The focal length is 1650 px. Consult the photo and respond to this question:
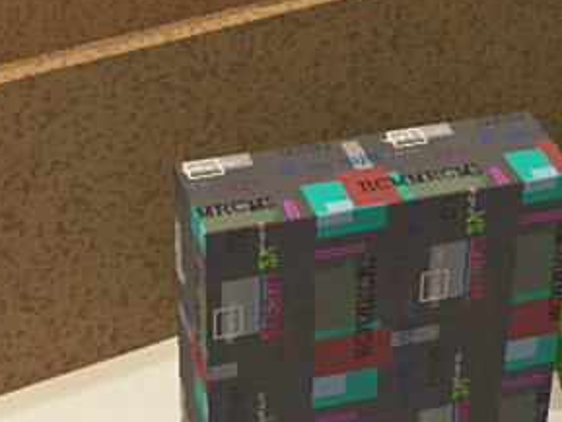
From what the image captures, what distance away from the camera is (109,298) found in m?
1.039

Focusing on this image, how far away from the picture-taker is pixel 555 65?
1133mm

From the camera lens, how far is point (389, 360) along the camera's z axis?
78.5 cm

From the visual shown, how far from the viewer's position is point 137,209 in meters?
1.013

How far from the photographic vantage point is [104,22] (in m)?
1.402

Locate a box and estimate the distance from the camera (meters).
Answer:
[368,364], 0.782 meters

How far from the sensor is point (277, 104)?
1026 mm

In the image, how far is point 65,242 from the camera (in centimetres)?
99.9

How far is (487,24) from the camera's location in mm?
1081
